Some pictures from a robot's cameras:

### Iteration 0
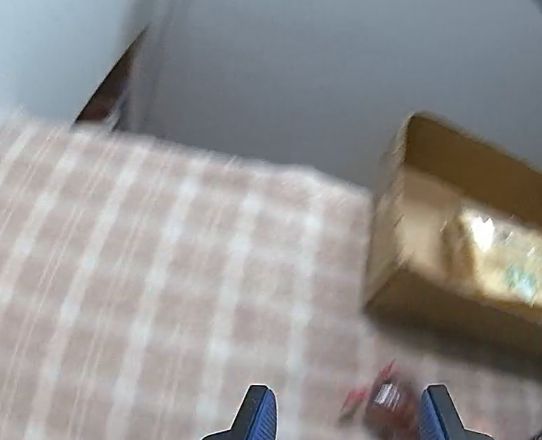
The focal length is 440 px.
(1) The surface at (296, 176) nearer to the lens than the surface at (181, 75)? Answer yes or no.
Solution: yes
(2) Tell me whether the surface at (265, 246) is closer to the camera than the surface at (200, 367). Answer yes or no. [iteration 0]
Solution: no
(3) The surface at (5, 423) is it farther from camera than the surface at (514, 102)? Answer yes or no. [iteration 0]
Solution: no

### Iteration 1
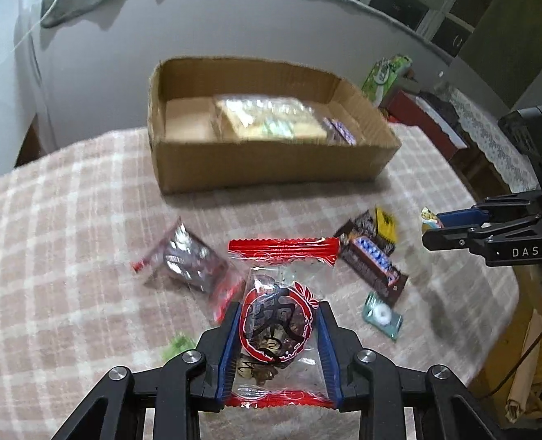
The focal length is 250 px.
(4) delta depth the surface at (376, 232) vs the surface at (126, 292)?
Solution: 8.1 cm
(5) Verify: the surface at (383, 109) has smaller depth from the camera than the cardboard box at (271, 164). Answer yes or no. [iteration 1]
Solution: no
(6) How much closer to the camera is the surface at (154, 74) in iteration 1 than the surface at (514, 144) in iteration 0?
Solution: 56.1 cm
